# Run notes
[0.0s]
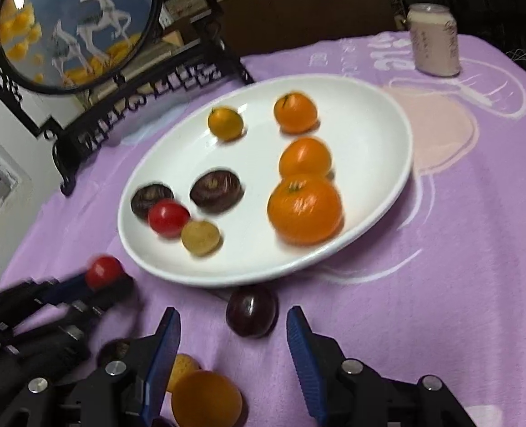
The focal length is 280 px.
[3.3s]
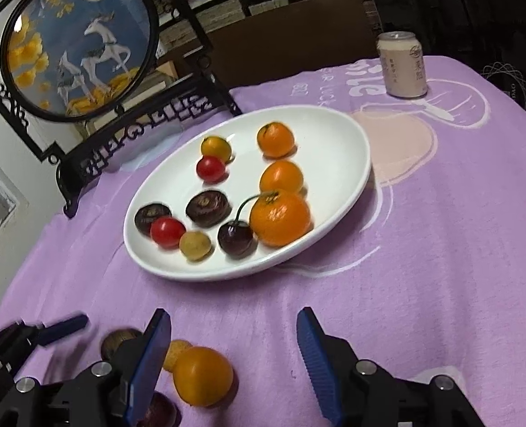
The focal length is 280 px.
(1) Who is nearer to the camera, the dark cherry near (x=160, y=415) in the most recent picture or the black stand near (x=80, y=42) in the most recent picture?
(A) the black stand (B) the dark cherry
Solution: (B)
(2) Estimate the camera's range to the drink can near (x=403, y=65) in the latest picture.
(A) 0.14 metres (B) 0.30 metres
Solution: (B)
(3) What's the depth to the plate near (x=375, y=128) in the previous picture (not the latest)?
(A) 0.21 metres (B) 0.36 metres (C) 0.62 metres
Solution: (A)
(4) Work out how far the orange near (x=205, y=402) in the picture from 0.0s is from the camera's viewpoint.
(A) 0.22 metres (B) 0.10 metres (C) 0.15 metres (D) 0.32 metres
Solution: (B)
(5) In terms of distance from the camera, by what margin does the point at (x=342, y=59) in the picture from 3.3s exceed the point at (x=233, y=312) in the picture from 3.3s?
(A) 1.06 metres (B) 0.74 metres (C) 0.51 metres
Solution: (B)
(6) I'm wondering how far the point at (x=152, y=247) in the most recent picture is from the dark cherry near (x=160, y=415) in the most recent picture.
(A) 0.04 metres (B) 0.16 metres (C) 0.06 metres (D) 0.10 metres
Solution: (B)
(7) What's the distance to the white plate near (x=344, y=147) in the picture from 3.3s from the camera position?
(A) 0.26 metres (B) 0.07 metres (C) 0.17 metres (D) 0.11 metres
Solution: (A)
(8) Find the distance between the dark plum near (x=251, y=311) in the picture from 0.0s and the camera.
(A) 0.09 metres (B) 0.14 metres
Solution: (B)
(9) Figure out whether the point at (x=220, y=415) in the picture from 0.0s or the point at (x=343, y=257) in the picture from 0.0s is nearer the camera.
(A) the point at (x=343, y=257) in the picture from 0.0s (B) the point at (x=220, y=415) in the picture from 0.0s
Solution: (B)
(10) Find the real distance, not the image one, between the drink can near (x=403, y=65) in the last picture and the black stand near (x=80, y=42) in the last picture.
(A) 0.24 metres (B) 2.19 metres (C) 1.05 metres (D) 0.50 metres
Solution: (D)
